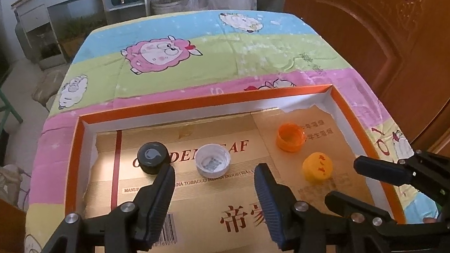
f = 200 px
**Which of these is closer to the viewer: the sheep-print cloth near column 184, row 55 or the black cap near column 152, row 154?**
black cap

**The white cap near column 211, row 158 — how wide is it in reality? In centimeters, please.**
3.0

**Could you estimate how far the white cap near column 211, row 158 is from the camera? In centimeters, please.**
17.1

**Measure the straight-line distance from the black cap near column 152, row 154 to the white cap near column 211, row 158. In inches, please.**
2.1

